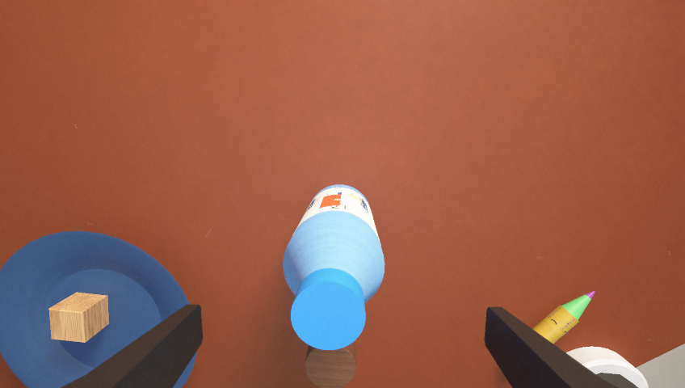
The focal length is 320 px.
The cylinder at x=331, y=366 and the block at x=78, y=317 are 8.6 inches apart.
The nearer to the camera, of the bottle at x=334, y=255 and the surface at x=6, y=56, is the bottle at x=334, y=255.
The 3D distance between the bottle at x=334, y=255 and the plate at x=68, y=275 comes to 11.6 inches.
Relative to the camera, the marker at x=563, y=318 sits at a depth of 11.0 inches.
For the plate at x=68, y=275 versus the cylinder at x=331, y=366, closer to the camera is the cylinder.
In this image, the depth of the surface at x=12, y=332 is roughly 11.6 inches.
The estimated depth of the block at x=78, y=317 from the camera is 10.6 inches.
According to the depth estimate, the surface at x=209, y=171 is 10.9 inches from the camera.
